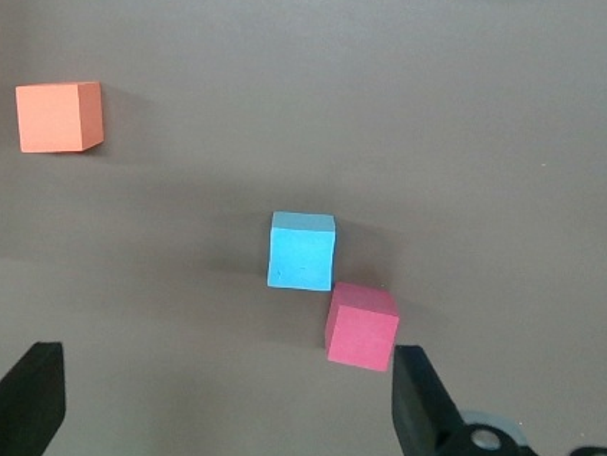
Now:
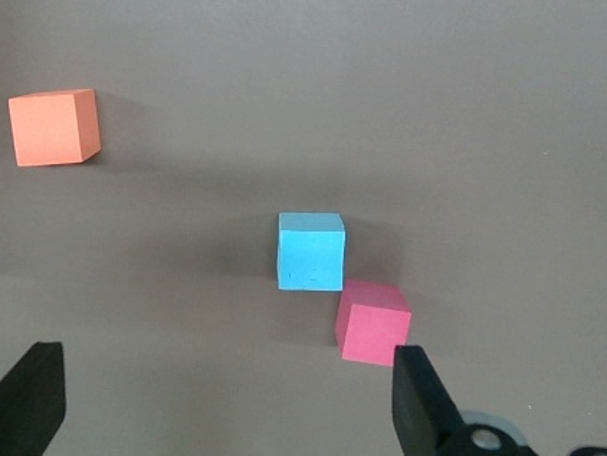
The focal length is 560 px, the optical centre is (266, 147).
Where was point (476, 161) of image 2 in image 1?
[473, 170]
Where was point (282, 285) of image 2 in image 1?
[271, 282]
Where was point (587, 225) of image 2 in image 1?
[585, 240]
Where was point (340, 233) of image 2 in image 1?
[330, 234]
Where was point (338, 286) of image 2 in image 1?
[326, 287]
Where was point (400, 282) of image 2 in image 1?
[392, 288]
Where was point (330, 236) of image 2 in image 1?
[320, 236]
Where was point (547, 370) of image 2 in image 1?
[539, 386]
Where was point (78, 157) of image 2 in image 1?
[79, 146]
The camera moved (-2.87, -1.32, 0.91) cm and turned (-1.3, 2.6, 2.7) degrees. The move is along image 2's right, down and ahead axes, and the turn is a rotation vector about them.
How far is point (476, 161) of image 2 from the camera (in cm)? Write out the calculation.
Match in image 1: (473, 170)
Lens distortion: small
Without the rotation = (473, 170) rotated by (1.3, -2.6, -2.7) degrees = (445, 148)
Shift in x = 445 - 476 = -31 px
Pixels from centre = 445 - 266 = 179 px
Depth = (focal length * move right - pixels from centre * move ahead) / shift = (560 * (-2.87) - 179 * 0.91) / (-31) = (-1607.2 - 162.89) / (-31) = -1770.09 / (-31) = 57.1 cm
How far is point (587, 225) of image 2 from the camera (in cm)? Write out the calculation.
Match in image 1: (585, 240)
Lens distortion: small
Without the rotation = (585, 240) rotated by (1.3, -2.6, -2.7) degrees = (555, 211)
Shift in x = 555 - 587 = -32 px
Pixels from centre = 555 - 266 = 289 px
Depth = (focal length * move right - pixels from centre * move ahead) / shift = (560 * (-2.87) - 289 * 0.91) / (-32) = (-1607.2 - 262.99) / (-32) = -1870.19 / (-32) = 58.4 cm
